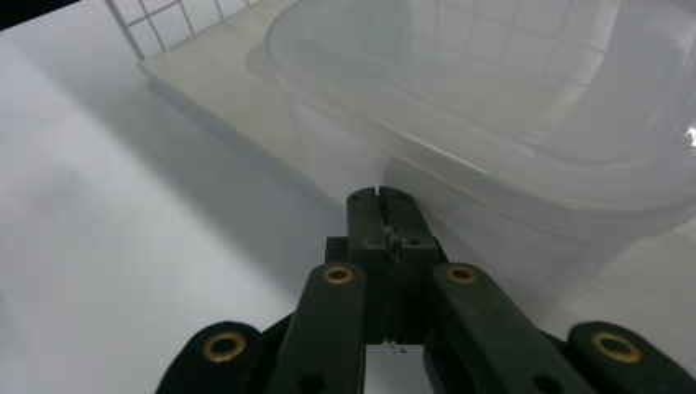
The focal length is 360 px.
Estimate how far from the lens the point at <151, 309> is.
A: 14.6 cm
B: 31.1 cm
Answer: A
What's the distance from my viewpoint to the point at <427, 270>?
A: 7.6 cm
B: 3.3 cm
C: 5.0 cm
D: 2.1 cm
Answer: A
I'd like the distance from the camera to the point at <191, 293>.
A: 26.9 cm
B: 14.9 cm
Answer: B
